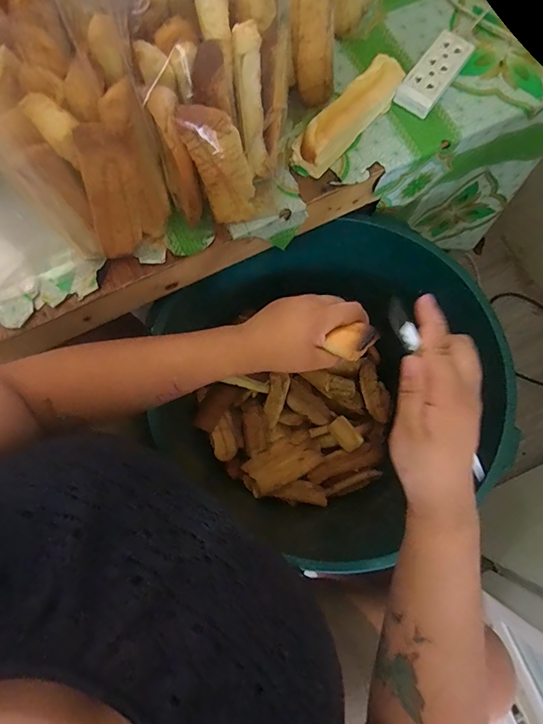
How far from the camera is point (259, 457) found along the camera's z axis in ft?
2.339

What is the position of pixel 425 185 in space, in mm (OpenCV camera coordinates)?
(202, -232, 527)

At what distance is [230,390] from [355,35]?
0.541 metres

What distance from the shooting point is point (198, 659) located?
0.180m

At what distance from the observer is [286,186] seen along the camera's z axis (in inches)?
17.14

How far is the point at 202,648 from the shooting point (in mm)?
185

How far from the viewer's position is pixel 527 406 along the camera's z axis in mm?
1011

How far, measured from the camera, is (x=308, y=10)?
36.8 cm

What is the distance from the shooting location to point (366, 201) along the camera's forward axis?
49.9cm

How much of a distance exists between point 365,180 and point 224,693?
0.457 metres

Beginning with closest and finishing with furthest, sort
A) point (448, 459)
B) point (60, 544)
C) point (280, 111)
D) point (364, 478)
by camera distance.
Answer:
1. point (60, 544)
2. point (448, 459)
3. point (280, 111)
4. point (364, 478)

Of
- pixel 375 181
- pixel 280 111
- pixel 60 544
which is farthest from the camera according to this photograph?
pixel 375 181

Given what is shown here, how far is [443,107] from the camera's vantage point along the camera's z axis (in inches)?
18.35

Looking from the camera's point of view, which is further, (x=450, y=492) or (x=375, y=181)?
(x=375, y=181)

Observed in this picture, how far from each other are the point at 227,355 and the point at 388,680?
10.44 inches

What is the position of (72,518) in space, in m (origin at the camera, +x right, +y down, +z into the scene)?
(-0.097, 0.077, 0.196)

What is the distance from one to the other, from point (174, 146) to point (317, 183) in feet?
0.612

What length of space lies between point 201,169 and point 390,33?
13.62 inches

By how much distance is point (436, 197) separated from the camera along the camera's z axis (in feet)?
1.961

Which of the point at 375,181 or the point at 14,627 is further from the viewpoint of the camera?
the point at 375,181

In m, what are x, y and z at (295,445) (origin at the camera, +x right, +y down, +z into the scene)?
(0.044, 0.150, 0.722)

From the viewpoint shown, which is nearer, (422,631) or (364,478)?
(422,631)

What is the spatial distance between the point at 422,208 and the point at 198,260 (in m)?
0.378
